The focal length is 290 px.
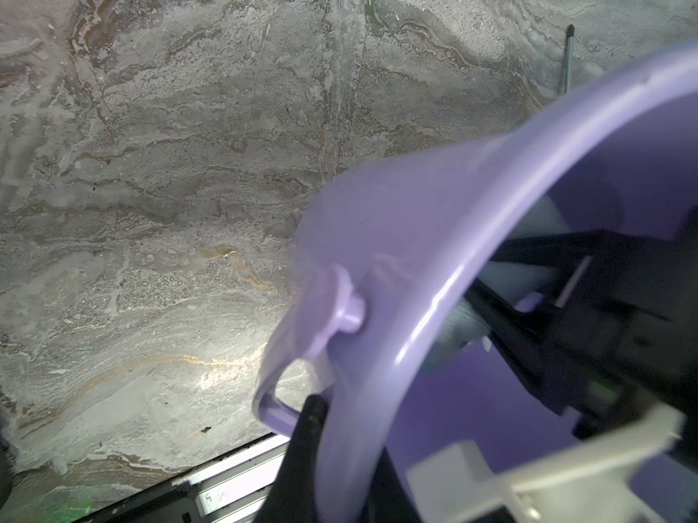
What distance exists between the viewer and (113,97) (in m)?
0.214

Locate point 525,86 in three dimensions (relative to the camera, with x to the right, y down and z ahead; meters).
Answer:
(0.189, -0.177, 0.316)

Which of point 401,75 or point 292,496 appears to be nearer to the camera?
point 292,496

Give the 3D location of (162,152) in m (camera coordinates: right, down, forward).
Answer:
(-0.149, -0.081, 0.227)

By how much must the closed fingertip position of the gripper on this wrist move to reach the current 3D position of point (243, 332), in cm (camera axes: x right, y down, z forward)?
(-8.9, 1.0, 15.6)

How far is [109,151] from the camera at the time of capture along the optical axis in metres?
0.217

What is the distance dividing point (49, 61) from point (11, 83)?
2.9 cm

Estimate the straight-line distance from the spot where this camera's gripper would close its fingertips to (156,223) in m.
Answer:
0.216

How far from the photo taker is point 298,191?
25.7cm

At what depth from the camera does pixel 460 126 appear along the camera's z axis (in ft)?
0.974

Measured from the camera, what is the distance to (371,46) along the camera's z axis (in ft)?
0.878

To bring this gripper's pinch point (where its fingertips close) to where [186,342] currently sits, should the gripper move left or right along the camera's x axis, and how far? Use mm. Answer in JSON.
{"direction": "left", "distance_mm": 133}

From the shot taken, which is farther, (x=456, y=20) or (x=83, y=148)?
(x=456, y=20)

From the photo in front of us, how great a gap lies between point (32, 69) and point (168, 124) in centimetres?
9.2

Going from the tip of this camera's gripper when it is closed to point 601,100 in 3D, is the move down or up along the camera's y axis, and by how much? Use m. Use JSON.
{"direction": "up", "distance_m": 0.076}

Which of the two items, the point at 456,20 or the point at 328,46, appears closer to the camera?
the point at 328,46

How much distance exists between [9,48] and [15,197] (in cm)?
9.7

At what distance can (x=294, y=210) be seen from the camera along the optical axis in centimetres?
25.8

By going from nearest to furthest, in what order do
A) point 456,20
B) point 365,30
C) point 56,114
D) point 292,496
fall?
point 292,496 < point 56,114 < point 365,30 < point 456,20

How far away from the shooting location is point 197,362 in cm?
24.5

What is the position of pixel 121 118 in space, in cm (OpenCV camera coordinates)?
(-17.6, -10.3, 21.7)

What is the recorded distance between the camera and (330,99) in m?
0.260

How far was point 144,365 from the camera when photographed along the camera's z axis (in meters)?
0.235

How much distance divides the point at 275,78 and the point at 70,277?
220 mm

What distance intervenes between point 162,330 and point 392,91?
0.285 meters

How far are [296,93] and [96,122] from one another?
0.510 feet

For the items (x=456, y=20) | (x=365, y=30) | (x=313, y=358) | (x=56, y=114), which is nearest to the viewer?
(x=313, y=358)
